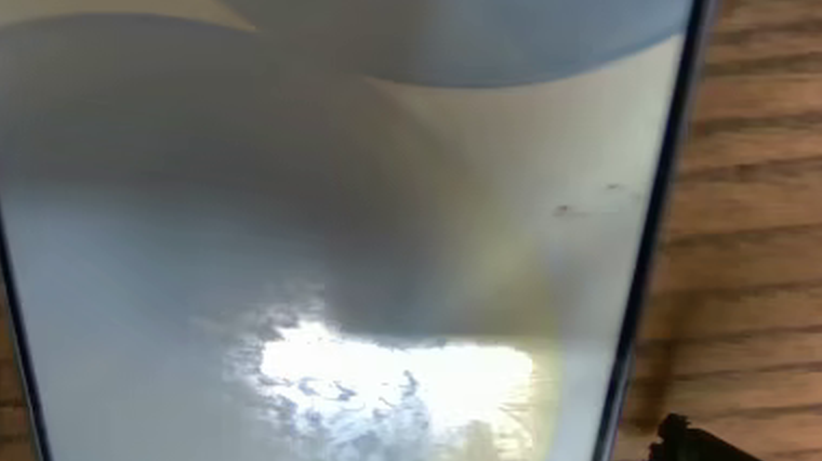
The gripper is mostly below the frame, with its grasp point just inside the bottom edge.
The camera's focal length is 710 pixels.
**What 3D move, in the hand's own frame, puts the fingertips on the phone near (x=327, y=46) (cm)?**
0.1 centimeters right, 5.5 centimeters up and 0.3 centimeters forward from the fingertips.

